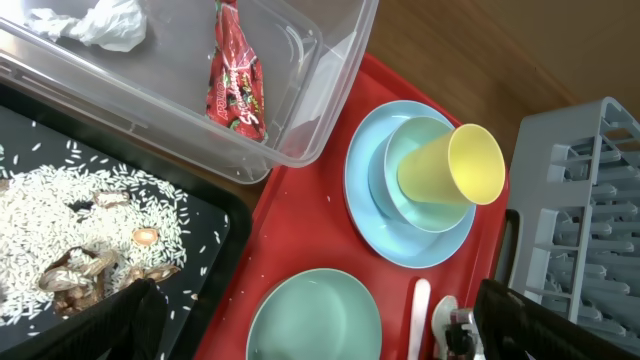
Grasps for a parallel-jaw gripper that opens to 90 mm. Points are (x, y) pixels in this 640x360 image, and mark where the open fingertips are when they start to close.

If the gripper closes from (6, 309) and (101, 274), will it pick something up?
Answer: No

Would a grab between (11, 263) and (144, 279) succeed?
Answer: Yes

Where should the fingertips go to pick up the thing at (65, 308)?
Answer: [[48, 227], [106, 324]]

